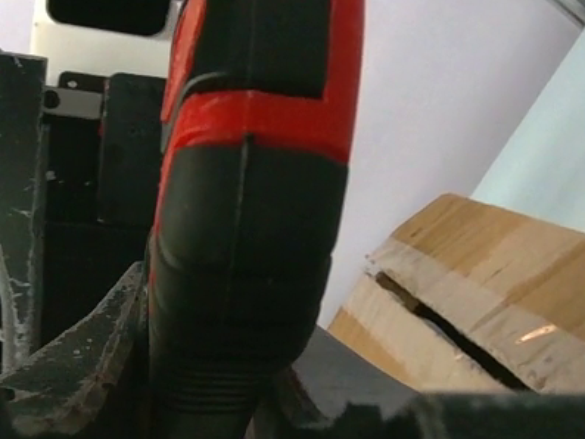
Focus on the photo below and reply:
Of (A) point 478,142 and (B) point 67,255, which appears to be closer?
(B) point 67,255

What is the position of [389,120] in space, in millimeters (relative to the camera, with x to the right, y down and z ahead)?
(131, -139, 907)

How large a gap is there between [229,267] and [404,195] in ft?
2.84

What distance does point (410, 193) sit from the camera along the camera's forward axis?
924mm

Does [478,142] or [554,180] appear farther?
[478,142]

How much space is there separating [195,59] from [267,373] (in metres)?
0.04

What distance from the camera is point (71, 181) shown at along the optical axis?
0.21 meters

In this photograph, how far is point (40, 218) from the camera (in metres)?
0.16

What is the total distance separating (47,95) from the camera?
199 mm

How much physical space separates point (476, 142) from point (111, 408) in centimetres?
92.2

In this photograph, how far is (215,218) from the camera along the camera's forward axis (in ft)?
0.23

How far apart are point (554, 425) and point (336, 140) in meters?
0.04

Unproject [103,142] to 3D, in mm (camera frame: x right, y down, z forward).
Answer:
(-62, -26, 202)

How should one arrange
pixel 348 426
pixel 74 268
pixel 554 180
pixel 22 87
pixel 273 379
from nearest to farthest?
1. pixel 348 426
2. pixel 273 379
3. pixel 22 87
4. pixel 74 268
5. pixel 554 180

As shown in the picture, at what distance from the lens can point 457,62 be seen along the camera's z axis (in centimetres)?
93.1

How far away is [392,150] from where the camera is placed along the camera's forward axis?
2.991 ft

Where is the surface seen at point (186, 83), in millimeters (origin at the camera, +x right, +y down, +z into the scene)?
(-13, -16, 74)

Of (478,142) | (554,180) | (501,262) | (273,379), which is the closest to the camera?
(273,379)

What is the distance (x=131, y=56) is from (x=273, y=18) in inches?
6.48

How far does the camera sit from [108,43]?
0.22m

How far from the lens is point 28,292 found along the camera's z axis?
14.8 cm

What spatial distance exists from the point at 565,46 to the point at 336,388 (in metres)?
1.02
